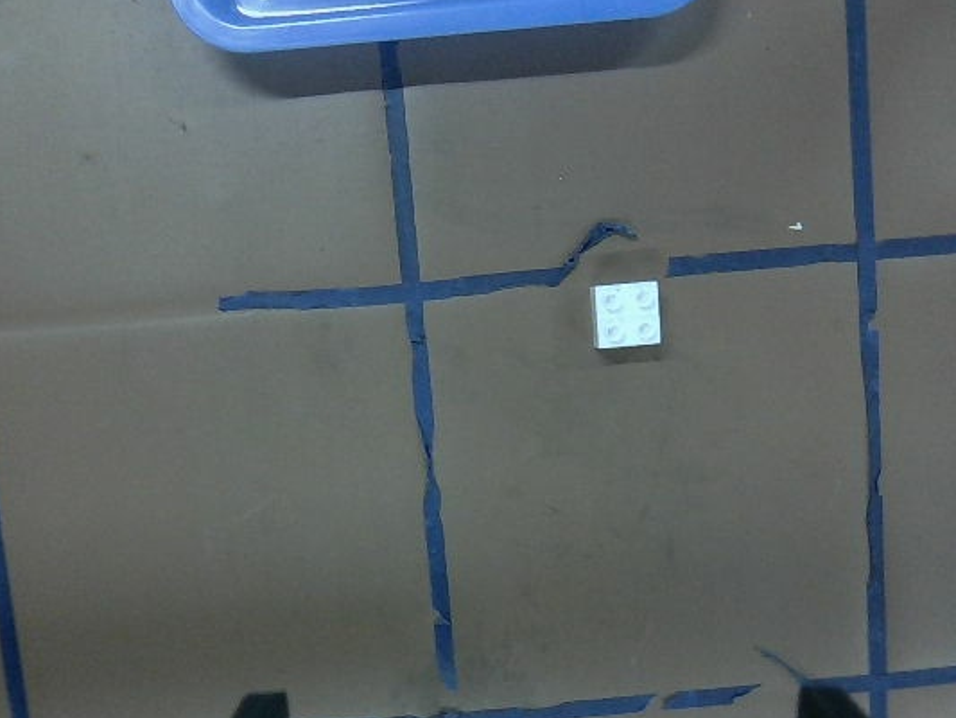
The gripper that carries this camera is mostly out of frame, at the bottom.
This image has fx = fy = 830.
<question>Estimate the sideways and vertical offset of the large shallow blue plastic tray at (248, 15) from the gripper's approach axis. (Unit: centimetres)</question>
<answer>12.8 cm left, 22.6 cm up</answer>
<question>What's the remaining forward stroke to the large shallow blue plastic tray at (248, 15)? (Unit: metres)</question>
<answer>0.285 m</answer>
